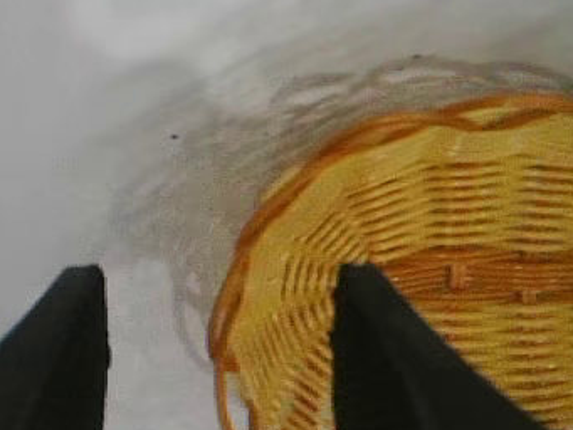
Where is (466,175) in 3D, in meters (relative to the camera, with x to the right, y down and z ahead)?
(0.049, -0.011, 0.245)

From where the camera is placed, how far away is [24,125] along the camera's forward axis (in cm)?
22.2

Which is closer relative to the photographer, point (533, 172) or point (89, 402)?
point (89, 402)

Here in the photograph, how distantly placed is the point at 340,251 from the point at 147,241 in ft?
0.17

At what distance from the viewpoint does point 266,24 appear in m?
0.23

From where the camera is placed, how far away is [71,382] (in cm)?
9.8

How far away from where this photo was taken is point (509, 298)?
26.1 centimetres

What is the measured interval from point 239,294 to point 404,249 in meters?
0.05

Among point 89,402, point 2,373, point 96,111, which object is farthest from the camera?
point 96,111

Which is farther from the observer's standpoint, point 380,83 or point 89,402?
point 380,83

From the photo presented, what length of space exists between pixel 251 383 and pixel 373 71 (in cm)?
9.2

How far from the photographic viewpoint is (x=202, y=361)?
252 mm

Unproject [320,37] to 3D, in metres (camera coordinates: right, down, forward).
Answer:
(0.009, -0.048, 0.233)

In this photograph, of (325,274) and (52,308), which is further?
(325,274)

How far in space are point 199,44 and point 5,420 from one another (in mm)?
158

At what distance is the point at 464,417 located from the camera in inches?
3.41

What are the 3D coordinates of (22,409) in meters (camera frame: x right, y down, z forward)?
(-0.025, 0.019, 0.084)

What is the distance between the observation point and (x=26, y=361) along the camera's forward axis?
9.2 centimetres

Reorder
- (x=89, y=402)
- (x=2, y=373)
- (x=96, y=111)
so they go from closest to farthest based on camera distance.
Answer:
(x=2, y=373) < (x=89, y=402) < (x=96, y=111)

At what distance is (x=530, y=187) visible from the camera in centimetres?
25.0

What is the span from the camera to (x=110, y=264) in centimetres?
23.8

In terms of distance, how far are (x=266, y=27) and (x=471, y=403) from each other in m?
0.16

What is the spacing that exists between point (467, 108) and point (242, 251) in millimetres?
73
